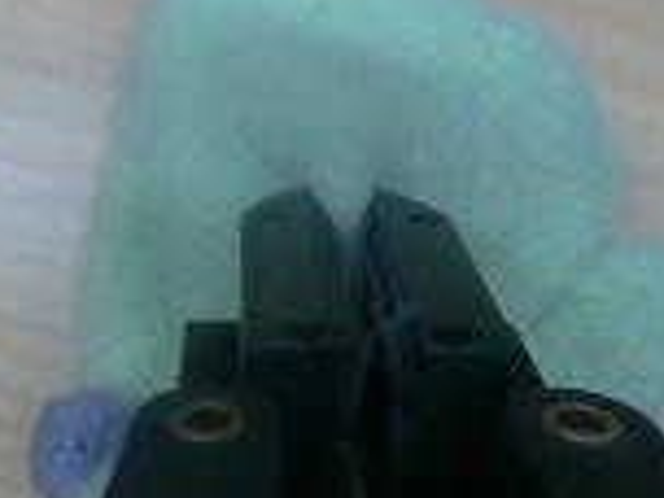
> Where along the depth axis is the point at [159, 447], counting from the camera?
Its depth is about 6.7 cm.
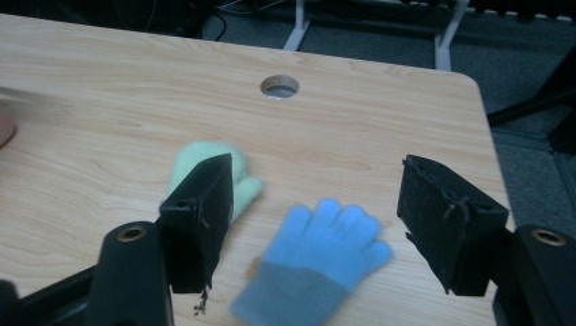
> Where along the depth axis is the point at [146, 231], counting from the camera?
Its depth is about 6.5 cm.
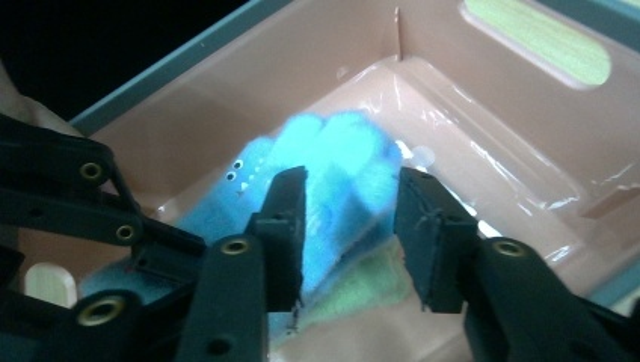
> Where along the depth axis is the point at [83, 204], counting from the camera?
Its depth is about 9.8 cm.
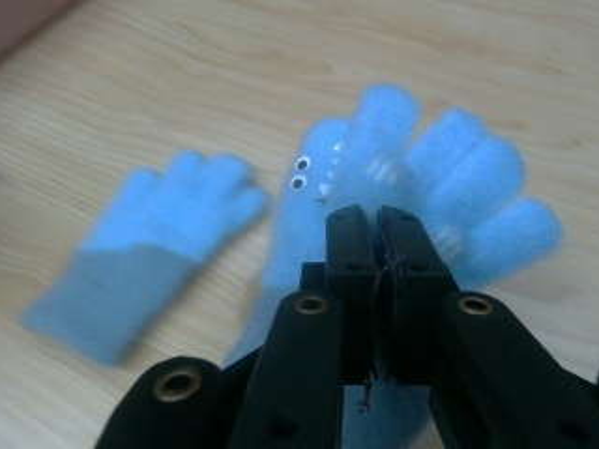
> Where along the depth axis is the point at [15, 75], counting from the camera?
Its depth is about 32.4 cm.
